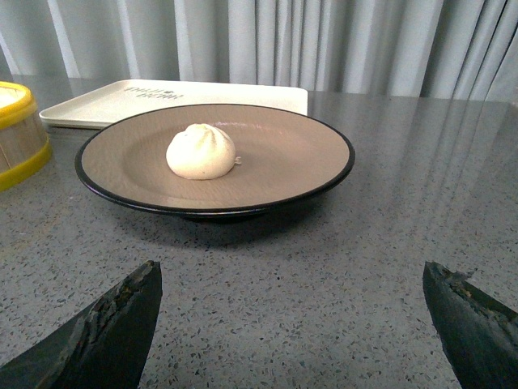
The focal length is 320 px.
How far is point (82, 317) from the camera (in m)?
0.072
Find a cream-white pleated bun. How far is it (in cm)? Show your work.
Pixel: (200, 153)
Endpoints: (167, 151), (235, 151)
Size in pixels = 235 − 167 = 68 px
Real size ≈ 5.5 cm
Depth = focal length × real size / size in pixels = 320 × 5.5 / 68 = 25.9 cm
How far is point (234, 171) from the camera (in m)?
0.278
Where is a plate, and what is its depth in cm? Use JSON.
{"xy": [295, 157], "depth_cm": 29.6}
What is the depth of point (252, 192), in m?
0.247
